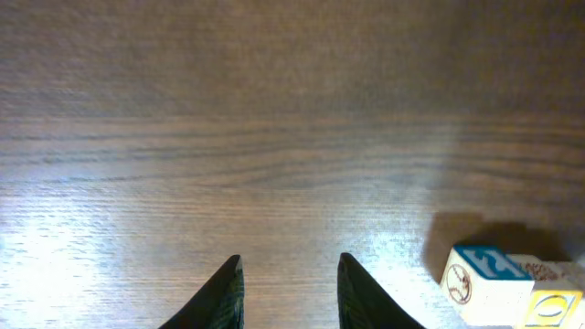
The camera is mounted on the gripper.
What's the depth to the spot at pixel x=345, y=28?
A. 13.1 cm
B. 22.0 cm
C. 37.1 cm
A. 13.1 cm
What's the depth to the spot at pixel x=62, y=249?
A. 15.2 cm
B. 27.3 cm
C. 4.7 cm
D. 8.5 cm
A. 15.2 cm
What's the depth to the spot at pixel x=36, y=255?
A. 83.8 cm
B. 47.4 cm
C. 26.8 cm
D. 15.2 cm
D. 15.2 cm
